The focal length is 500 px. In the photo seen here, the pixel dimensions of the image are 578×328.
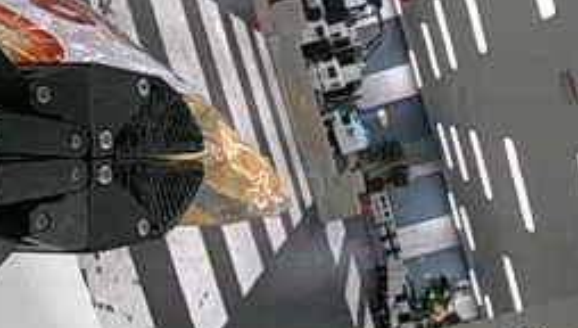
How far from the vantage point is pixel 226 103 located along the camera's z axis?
402.3cm

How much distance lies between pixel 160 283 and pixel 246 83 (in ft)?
9.40

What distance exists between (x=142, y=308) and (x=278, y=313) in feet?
6.05

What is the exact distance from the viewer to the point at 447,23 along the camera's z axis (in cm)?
785.1

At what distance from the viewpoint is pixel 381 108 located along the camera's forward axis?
12977 millimetres

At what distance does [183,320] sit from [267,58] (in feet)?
14.21

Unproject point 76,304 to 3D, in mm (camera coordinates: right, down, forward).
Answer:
(-245, 164, 616)

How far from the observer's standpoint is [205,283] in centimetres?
276.2

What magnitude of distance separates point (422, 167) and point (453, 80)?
174.74 inches

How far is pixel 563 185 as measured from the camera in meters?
4.48

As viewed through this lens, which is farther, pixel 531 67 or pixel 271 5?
pixel 271 5

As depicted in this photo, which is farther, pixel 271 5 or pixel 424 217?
pixel 424 217

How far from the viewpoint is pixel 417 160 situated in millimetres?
12757

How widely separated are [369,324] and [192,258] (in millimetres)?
6369

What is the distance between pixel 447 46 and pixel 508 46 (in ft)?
11.60

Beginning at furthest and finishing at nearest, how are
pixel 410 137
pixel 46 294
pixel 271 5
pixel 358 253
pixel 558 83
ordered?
pixel 410 137, pixel 358 253, pixel 271 5, pixel 558 83, pixel 46 294

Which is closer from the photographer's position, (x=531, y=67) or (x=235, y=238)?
(x=235, y=238)

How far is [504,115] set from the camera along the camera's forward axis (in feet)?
19.48

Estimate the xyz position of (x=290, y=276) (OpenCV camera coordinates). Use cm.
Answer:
(2.6, 99.6, 442.1)

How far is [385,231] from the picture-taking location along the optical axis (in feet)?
43.47

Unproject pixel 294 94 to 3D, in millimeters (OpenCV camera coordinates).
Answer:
(105, -995, 7103)

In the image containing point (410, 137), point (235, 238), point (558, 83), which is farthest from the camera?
point (410, 137)

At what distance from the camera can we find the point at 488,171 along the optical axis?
25.438 feet
